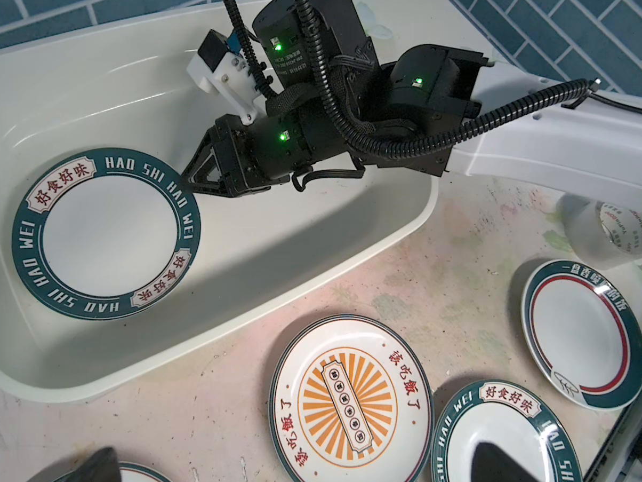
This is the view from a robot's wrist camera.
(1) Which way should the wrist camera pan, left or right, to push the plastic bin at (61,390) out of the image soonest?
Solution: right
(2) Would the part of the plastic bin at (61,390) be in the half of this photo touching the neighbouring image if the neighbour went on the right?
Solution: no
